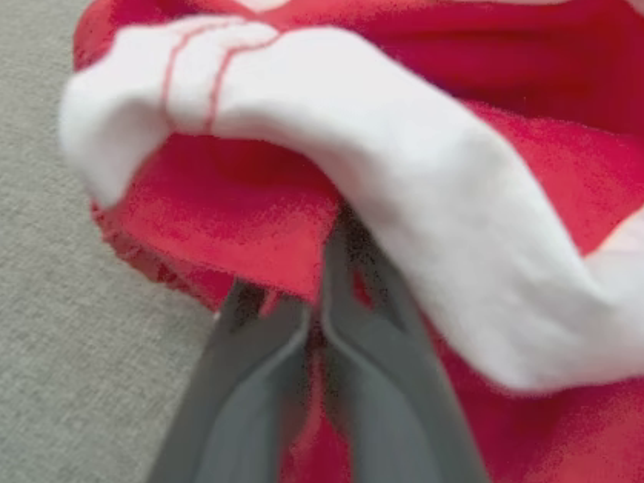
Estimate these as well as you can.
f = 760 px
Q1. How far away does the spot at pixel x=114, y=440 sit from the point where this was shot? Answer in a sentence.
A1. The depth is 0.180 meters.

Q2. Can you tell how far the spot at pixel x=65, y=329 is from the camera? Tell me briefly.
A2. Roughly 0.206 meters.

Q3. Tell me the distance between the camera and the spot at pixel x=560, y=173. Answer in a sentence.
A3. Its depth is about 0.129 meters.

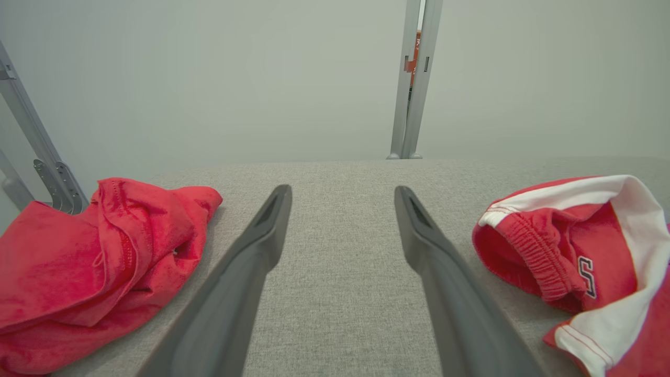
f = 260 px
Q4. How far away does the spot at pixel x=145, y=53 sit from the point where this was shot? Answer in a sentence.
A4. The depth is 0.588 meters.

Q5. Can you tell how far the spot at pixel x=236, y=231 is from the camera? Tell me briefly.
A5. Roughly 0.274 meters.

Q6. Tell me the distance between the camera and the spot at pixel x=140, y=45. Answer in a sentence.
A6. Its depth is about 0.579 meters.

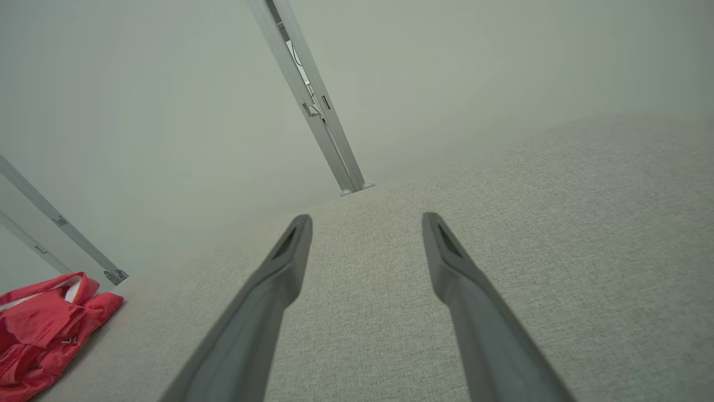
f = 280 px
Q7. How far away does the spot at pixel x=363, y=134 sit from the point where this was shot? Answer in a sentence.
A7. The depth is 0.720 meters.

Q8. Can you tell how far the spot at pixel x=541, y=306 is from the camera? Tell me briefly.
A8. Roughly 0.204 meters.

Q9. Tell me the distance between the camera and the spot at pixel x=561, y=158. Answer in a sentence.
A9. Its depth is about 0.344 meters.

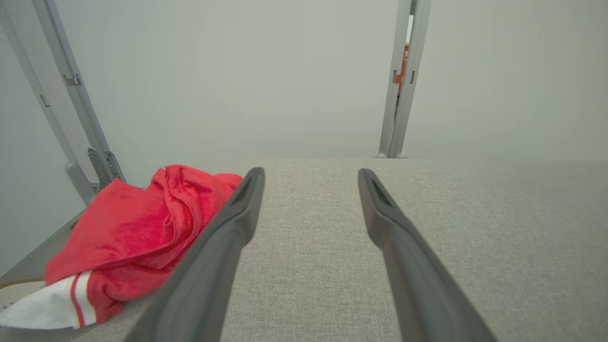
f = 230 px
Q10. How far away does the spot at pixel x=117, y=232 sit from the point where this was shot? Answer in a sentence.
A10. The depth is 0.217 meters.

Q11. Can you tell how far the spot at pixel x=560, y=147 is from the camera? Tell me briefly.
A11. Roughly 0.713 meters.

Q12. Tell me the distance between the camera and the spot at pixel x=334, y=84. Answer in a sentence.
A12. Its depth is about 0.677 meters.

